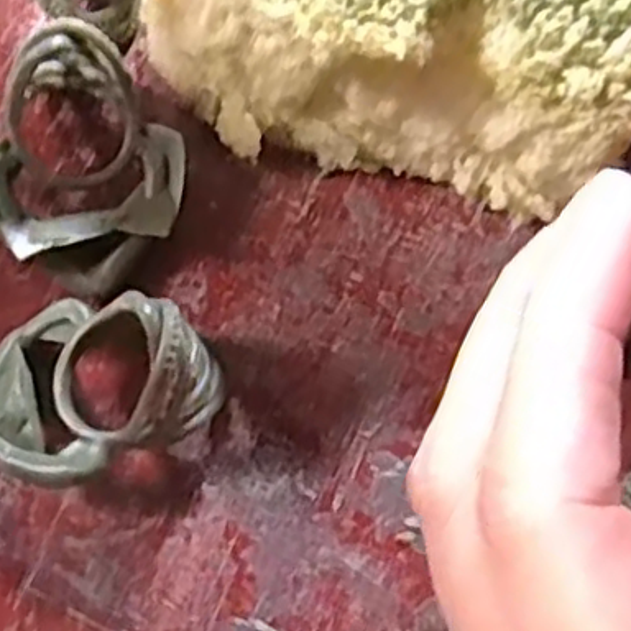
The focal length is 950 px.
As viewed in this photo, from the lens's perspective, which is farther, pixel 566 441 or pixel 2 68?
pixel 2 68

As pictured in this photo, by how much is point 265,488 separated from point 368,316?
3.6 centimetres

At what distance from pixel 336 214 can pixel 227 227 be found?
0.066 feet

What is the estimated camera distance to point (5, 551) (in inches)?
6.03

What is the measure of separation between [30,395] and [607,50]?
104 mm

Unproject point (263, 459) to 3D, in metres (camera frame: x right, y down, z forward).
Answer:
(-0.009, 0.025, 0.162)

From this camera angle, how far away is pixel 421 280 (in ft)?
0.57

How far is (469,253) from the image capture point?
17.7 centimetres

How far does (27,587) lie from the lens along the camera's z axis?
0.498ft

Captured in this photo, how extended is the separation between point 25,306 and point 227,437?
4.3cm

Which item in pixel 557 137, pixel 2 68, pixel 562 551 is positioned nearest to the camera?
pixel 562 551

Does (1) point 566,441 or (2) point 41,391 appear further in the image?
(2) point 41,391

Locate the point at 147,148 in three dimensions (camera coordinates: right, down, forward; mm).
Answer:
(-30, -29, 164)

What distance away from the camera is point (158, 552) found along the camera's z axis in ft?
0.51

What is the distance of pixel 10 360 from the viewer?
0.507 feet

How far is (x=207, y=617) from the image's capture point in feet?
0.51

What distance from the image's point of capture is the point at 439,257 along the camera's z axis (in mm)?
176

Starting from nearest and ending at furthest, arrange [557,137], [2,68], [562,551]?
[562,551] < [557,137] < [2,68]

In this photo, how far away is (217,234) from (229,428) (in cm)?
3.6

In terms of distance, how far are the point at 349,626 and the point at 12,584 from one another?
0.06 meters

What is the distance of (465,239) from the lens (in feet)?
0.58

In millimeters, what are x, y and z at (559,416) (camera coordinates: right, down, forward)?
(27, 11, 110)
